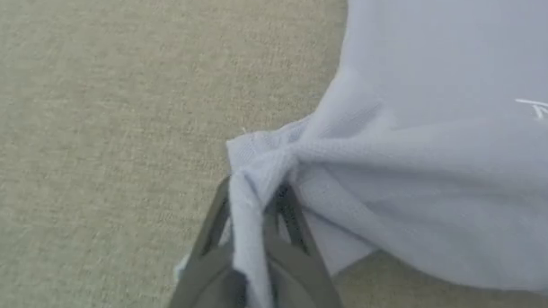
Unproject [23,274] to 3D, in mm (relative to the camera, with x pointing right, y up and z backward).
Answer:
(-91, -44, -161)

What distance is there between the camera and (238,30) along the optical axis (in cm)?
23.2

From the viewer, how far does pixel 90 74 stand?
0.212 m

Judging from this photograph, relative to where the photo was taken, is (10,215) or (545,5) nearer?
(10,215)

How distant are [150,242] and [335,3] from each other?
0.167 m

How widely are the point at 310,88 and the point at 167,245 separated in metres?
0.095

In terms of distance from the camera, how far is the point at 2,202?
0.572 ft

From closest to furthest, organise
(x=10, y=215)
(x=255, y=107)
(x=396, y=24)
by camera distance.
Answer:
1. (x=10, y=215)
2. (x=255, y=107)
3. (x=396, y=24)

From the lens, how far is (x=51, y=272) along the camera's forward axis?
162mm

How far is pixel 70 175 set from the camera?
0.181 m

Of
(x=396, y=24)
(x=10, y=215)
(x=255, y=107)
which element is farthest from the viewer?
(x=396, y=24)

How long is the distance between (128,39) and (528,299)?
21.2cm

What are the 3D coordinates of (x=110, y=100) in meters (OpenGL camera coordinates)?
(-0.076, 0.025, -0.203)

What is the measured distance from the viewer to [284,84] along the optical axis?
21.0cm

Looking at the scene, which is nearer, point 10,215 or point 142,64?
point 10,215

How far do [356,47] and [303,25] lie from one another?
0.037 m

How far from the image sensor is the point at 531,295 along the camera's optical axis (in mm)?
163

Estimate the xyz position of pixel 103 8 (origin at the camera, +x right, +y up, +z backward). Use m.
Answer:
(-0.096, 0.081, -0.242)

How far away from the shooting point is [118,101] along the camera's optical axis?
0.202 m

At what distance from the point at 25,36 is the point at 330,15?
0.163 meters

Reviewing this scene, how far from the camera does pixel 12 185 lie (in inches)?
7.01

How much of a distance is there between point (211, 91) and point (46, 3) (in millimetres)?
121
